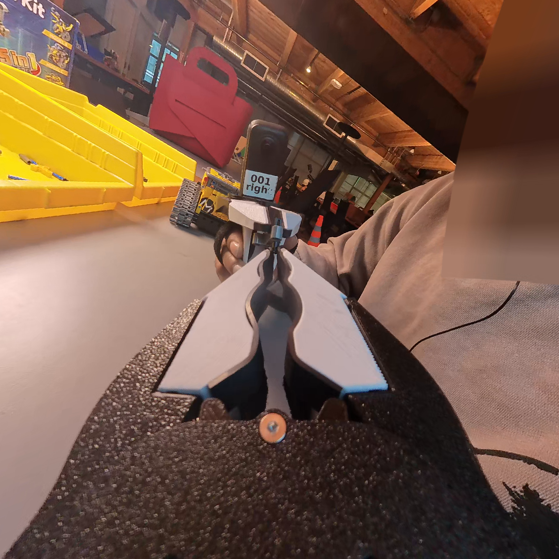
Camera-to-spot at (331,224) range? About 3789mm.
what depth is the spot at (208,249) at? About 448mm.
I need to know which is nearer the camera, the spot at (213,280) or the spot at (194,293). The spot at (194,293).
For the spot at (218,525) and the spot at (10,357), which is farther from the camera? The spot at (10,357).
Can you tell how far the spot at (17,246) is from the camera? About 234mm.
